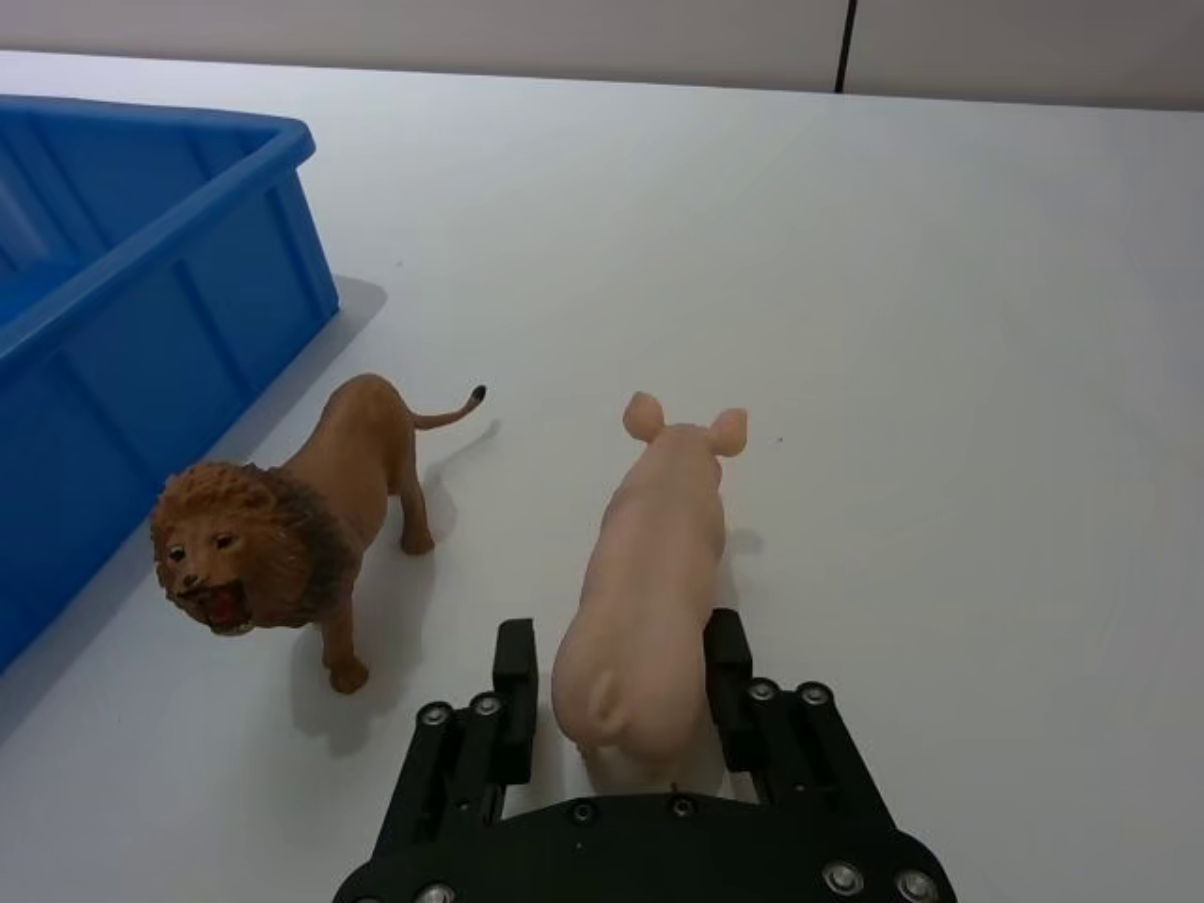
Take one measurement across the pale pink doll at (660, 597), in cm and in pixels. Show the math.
Actual size ~ 2.9 cm
Edge pixels: (582, 587), (714, 604)
Apparent size = sqrt((714 - 582)**2 + (604 - 587)**2) = 133 px
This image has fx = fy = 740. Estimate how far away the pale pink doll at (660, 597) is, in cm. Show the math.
Distance from the camera = focal length * actual size / apparent size = 740 * 2.9 / 133 = 16.1 cm
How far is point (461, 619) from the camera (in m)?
0.20
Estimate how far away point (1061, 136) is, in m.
0.37
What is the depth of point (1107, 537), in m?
0.20
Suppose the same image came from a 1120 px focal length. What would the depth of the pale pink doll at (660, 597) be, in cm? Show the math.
Distance from the camera = focal length * actual size / apparent size = 1120 * 2.9 / 133 = 24.4 cm
